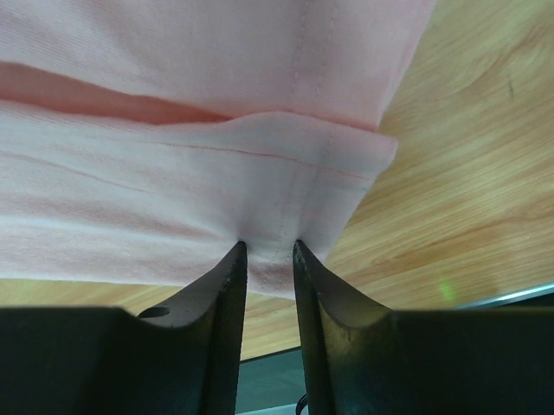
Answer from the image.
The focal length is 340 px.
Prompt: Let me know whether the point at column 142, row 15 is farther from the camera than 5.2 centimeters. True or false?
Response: true

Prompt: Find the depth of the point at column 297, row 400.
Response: 33.1 centimeters

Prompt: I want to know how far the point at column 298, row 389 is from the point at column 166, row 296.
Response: 19.1 centimeters

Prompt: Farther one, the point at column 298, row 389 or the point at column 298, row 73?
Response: the point at column 298, row 389

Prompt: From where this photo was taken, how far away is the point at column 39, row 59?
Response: 9.1 centimeters

